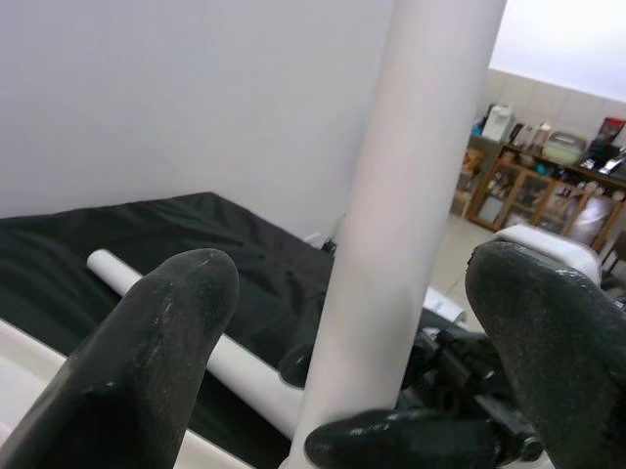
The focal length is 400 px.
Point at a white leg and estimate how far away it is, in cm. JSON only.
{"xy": [440, 39], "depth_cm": 12.7}
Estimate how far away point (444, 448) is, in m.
0.132
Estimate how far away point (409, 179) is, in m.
0.123
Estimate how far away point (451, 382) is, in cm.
16.9
